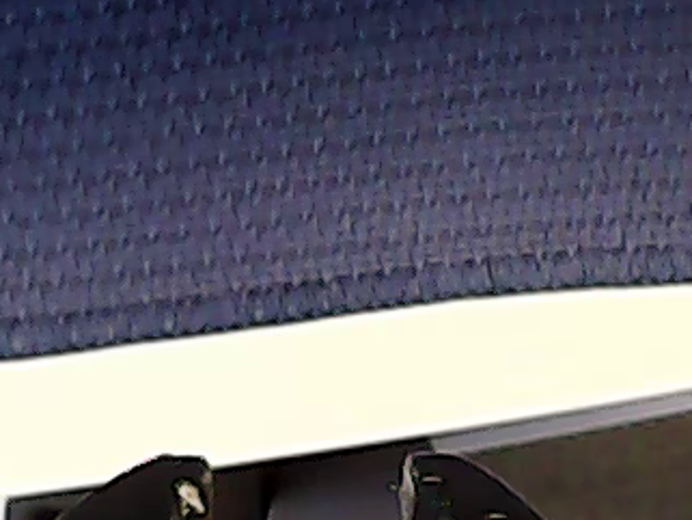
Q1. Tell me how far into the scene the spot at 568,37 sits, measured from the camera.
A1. 31.1 centimeters

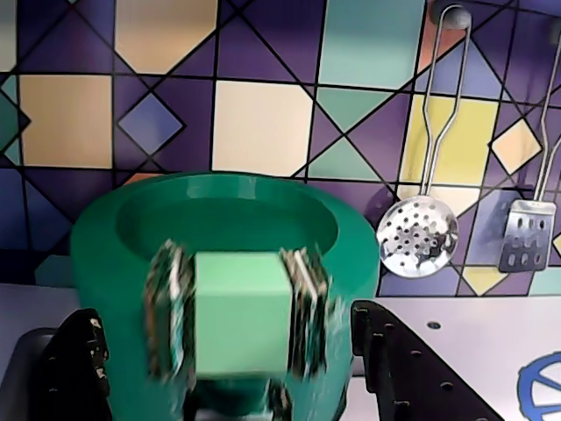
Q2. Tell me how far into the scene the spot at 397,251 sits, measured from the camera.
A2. 37.2 centimeters

